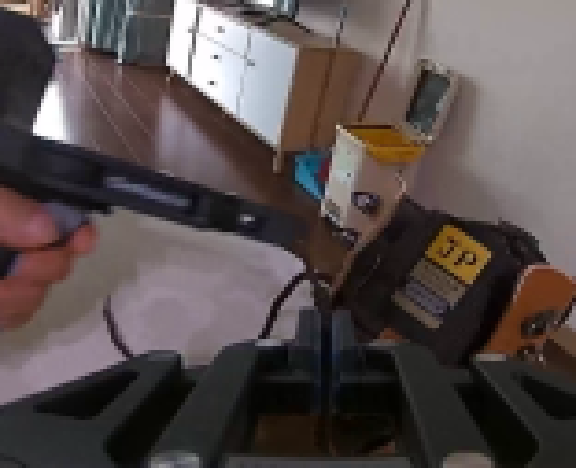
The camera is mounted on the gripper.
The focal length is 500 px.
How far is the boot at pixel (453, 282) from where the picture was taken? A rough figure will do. ~0.19m
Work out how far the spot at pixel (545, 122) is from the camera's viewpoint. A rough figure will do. ~1.37m
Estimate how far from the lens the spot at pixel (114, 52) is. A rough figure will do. ~3.30m
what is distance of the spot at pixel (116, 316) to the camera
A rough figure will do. ~0.35m
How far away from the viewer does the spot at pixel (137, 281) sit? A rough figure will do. ~0.39m
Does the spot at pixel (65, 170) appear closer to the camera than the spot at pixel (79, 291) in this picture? yes
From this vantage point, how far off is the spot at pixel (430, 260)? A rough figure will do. ~0.20m
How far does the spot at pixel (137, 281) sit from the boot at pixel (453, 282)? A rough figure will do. ~0.28m
